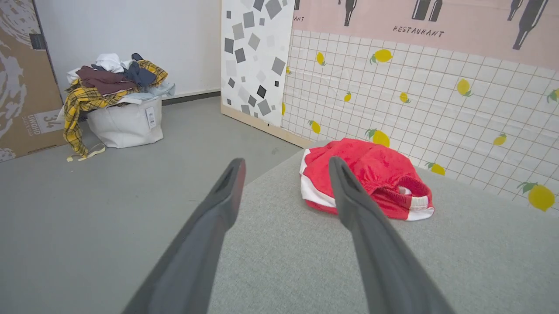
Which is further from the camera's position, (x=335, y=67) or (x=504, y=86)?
(x=335, y=67)

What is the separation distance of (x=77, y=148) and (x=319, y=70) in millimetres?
1222

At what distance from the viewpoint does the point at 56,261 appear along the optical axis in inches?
22.89

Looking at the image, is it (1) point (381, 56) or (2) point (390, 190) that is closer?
(2) point (390, 190)

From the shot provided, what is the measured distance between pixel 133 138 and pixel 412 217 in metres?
1.246

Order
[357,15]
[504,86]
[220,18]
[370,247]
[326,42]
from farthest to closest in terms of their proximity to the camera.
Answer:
[220,18], [326,42], [357,15], [504,86], [370,247]

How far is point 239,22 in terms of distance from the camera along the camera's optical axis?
122.0 centimetres

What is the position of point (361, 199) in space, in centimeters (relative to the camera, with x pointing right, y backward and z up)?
(3.1, -8.0, -1.9)

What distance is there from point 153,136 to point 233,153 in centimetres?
44.7

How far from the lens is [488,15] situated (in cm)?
64.9

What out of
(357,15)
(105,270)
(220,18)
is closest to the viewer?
(105,270)

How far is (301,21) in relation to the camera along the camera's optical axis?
101.4cm

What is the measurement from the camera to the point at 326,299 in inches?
8.42

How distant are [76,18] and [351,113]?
152.8 centimetres

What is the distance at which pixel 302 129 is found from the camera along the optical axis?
1220 millimetres

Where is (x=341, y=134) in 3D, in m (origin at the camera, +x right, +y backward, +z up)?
(0.319, -1.082, 0.076)

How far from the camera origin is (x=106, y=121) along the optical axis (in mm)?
1008

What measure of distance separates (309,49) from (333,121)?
37.0cm

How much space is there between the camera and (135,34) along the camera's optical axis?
1.320 metres

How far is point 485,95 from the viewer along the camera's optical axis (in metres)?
0.718

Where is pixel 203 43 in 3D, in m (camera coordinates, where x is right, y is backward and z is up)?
(-0.595, -1.683, 0.844)

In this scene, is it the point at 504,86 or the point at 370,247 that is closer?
the point at 370,247

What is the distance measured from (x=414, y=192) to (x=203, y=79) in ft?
6.028
